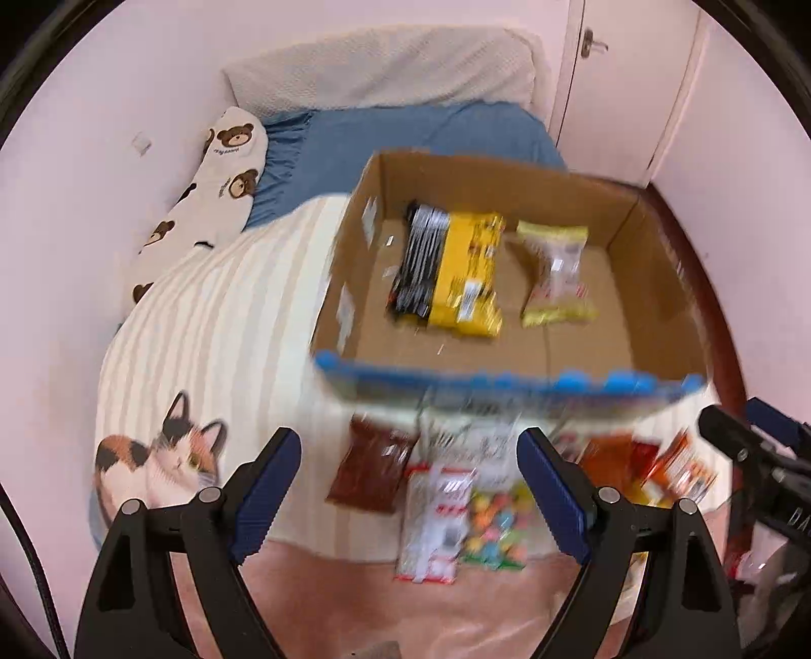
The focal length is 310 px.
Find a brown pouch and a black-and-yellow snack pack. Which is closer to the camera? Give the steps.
Brown pouch: pixel (372, 469), depth ≈ 26.4 cm
Black-and-yellow snack pack: pixel (449, 276), depth ≈ 29.9 cm
Depths: 26.4 < 29.9
Closer: brown pouch
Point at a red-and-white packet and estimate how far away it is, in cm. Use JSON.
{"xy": [436, 523], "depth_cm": 25.2}
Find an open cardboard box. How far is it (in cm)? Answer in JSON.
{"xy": [653, 283], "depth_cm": 27.7}
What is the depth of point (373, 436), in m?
0.27
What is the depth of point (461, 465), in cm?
26.8
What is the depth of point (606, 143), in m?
1.35
